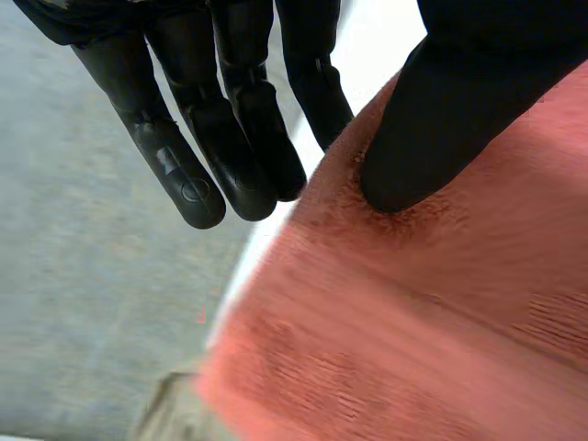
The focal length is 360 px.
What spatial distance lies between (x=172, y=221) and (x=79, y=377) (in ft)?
0.729

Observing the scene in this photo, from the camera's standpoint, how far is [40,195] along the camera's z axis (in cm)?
40.0

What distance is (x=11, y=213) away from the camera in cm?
39.2

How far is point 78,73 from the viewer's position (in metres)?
0.397

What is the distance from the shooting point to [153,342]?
470mm

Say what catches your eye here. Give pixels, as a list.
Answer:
- towel (441,322)

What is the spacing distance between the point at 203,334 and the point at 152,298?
0.285ft

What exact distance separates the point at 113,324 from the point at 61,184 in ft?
0.593

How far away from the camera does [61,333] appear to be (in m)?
0.427

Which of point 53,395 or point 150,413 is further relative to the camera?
point 53,395

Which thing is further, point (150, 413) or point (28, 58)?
point (28, 58)

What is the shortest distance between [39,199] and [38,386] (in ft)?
0.727

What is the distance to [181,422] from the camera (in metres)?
0.274

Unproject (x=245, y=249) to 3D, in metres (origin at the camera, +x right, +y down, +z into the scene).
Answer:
(-0.067, 0.035, 0.493)

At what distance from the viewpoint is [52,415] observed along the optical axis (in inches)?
17.05

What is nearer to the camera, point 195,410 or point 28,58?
point 195,410

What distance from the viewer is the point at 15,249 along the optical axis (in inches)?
15.64

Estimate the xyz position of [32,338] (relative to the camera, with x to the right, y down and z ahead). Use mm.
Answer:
(-305, 134, 416)
